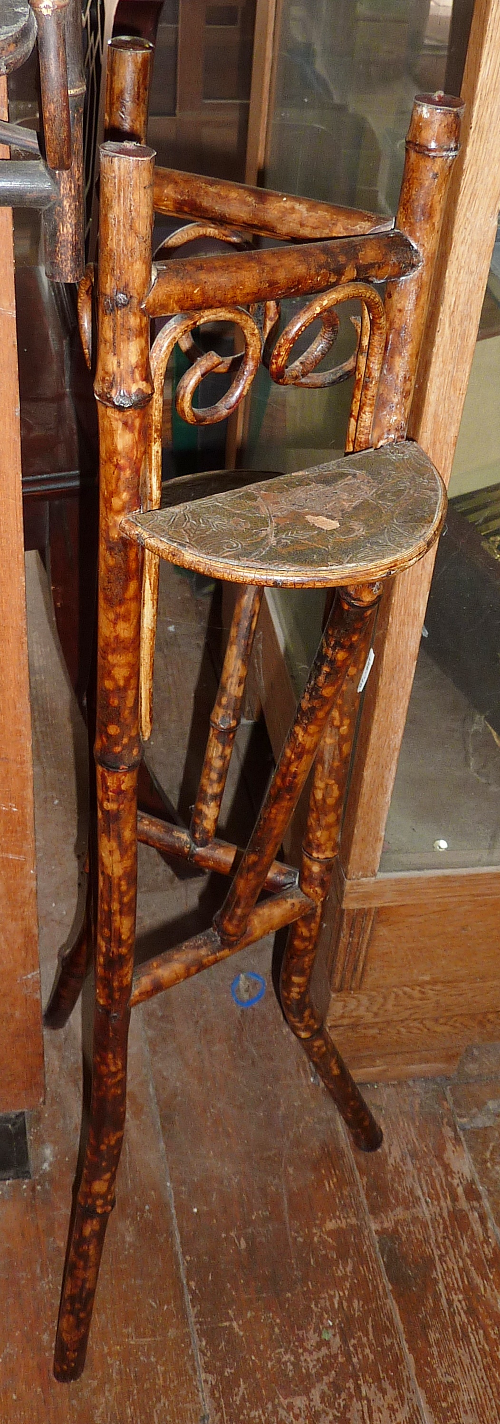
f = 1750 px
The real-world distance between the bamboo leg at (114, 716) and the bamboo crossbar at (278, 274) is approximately 324 mm.
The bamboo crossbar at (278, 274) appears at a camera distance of 1084 mm.
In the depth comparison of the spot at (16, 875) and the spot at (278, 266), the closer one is the spot at (278, 266).
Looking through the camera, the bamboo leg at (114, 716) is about 1214 mm away.
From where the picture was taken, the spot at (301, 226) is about 1215 mm away.
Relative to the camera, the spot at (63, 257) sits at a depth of 1081 mm.
